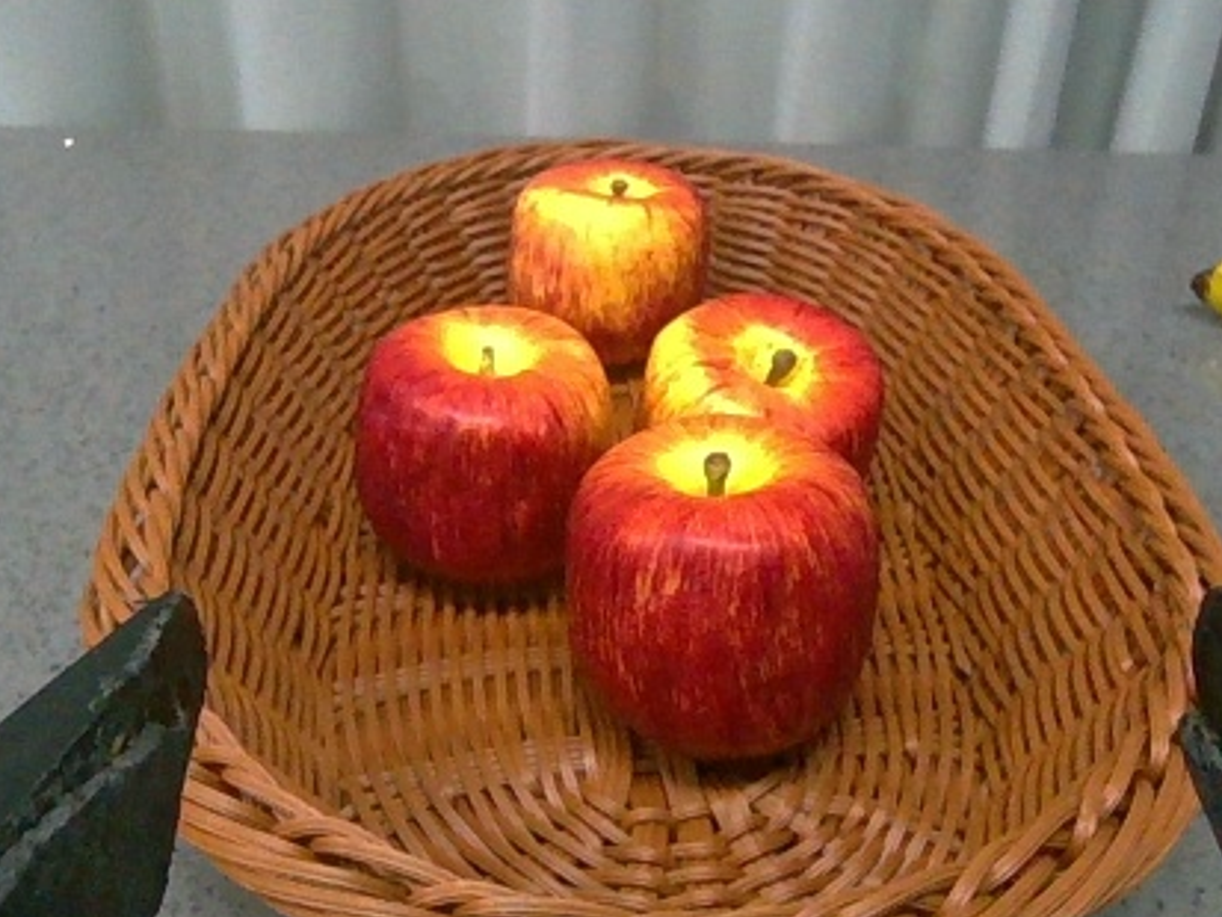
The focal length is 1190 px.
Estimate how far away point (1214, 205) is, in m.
0.60
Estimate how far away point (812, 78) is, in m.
0.66
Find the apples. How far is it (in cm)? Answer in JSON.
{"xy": [717, 581], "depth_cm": 22.9}
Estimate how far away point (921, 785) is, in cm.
25.6
